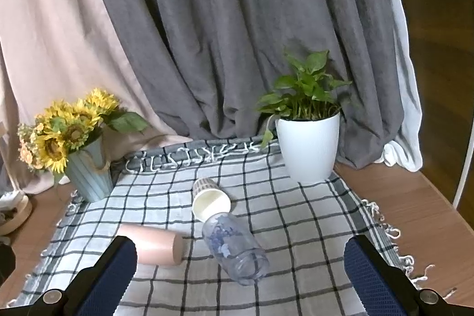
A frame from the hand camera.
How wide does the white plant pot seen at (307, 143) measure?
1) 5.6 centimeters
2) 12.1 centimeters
2
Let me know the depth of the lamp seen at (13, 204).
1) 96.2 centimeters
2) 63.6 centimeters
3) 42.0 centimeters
2
